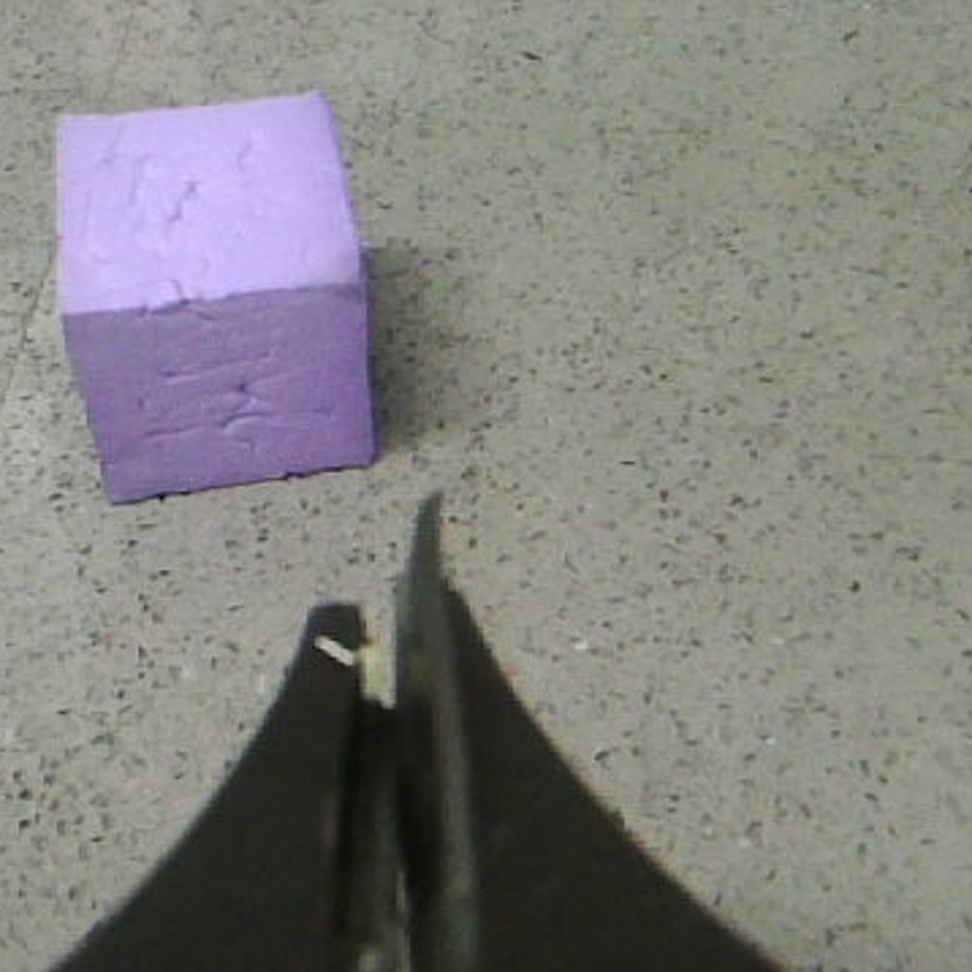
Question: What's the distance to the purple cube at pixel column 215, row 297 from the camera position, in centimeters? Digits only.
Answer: 25

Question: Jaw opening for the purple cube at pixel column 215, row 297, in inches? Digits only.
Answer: 2

